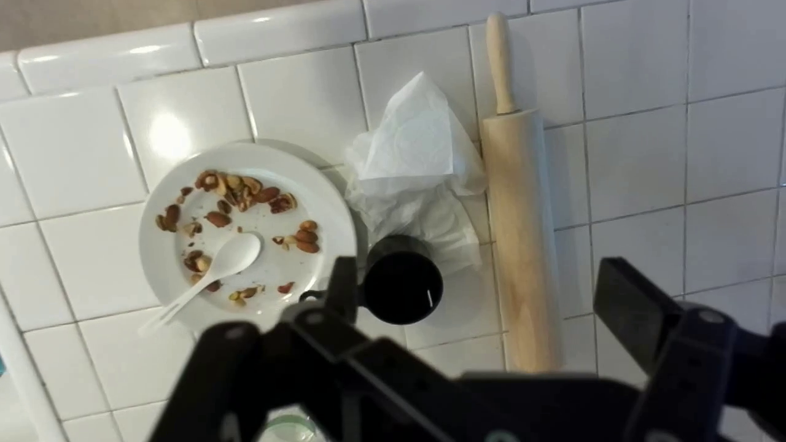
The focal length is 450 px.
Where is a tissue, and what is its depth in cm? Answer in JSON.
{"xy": [418, 141], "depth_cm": 39.6}
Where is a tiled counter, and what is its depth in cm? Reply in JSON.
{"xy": [635, 154], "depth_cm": 48.1}
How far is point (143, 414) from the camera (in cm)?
50.6
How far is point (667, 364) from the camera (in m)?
0.091
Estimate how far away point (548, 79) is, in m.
0.451
